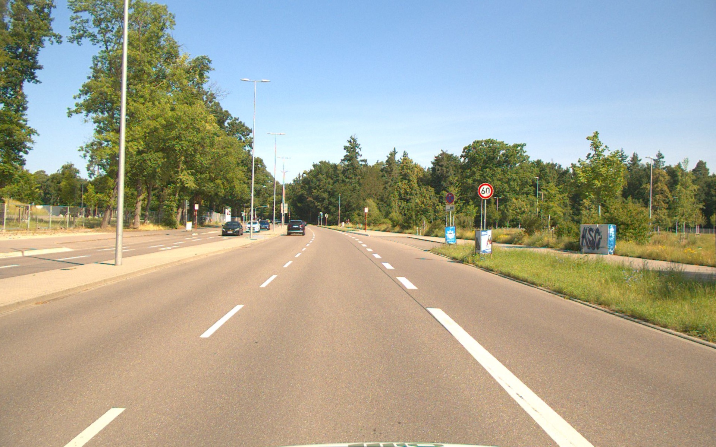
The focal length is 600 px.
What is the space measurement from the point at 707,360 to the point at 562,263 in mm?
12027

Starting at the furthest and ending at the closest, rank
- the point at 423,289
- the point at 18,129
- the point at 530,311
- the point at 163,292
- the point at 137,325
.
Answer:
the point at 18,129 > the point at 423,289 > the point at 163,292 > the point at 530,311 > the point at 137,325

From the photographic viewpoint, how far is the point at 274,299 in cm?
1169

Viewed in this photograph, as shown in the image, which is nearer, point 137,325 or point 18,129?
point 137,325

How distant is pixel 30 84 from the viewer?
55342mm

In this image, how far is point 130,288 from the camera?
524 inches

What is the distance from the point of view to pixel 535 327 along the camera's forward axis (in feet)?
30.4

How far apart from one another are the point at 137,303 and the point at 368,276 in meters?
7.09

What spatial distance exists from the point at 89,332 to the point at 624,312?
8922 mm

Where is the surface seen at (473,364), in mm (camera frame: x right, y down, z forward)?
(1207, 1518, 6633)

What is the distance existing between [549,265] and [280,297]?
10.8 m

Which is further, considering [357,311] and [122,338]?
[357,311]

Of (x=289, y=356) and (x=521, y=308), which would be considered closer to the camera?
(x=289, y=356)

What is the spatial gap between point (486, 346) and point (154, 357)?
399 cm

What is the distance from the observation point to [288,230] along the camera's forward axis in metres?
61.4

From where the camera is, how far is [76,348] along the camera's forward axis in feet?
23.7

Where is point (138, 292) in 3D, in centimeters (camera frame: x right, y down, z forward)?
(-471, 145, 1259)

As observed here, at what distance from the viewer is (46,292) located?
11495 millimetres

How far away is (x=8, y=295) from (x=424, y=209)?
2746 inches

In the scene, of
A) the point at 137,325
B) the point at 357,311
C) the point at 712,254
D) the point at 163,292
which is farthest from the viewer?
the point at 712,254

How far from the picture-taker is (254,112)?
48352mm

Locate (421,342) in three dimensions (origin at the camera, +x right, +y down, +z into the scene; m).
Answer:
(0.76, 1.52, 7.84)

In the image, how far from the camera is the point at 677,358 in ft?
24.0
